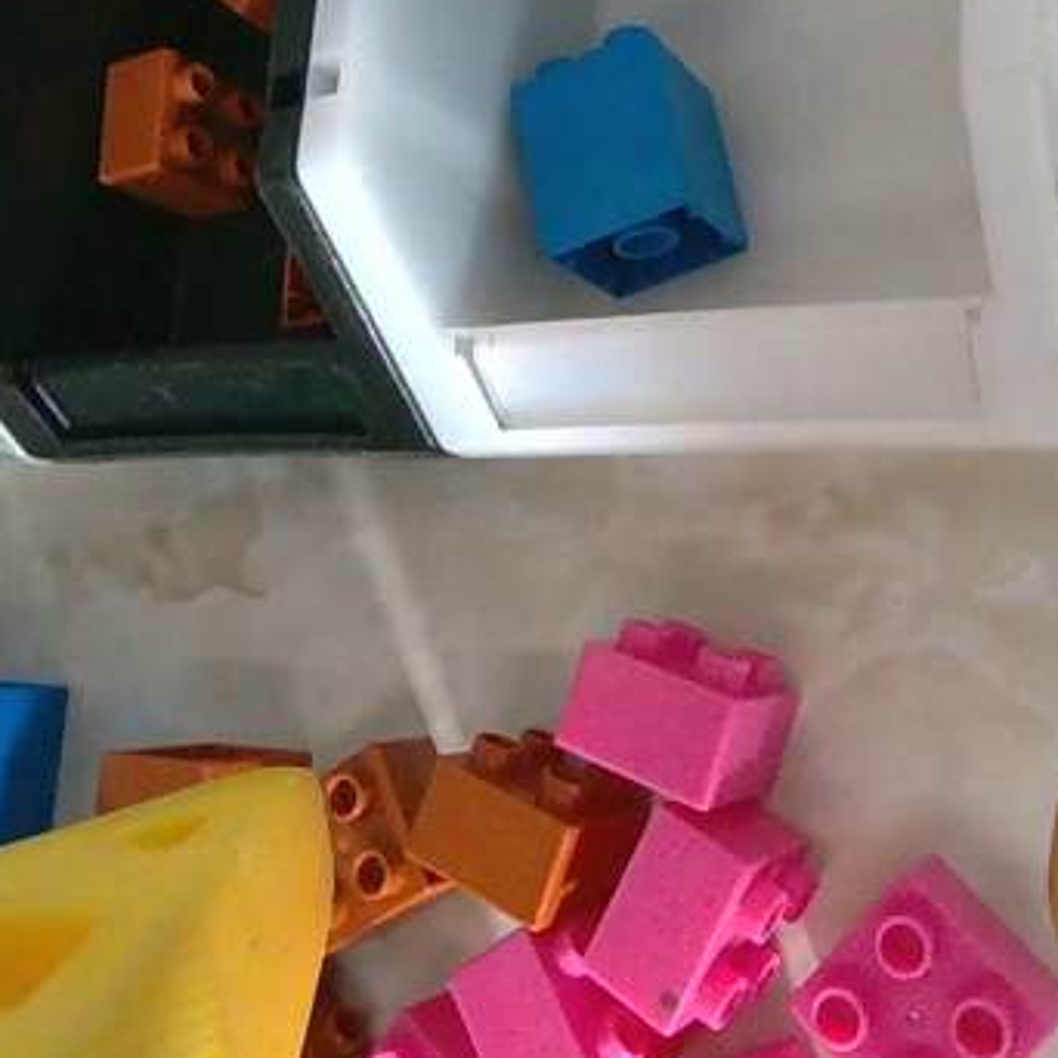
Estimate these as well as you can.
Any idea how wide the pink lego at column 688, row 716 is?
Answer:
2.7 cm.
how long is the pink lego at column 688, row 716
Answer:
4.1 cm.
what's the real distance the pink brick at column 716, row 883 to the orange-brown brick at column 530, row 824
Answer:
3.6 cm.
